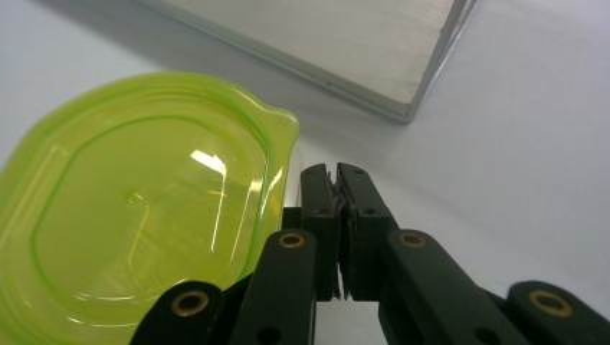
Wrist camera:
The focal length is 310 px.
> How far into the scene is point (604, 114), counting from the camera?
About 0.181 metres.
> Point to any container.
(135, 209)
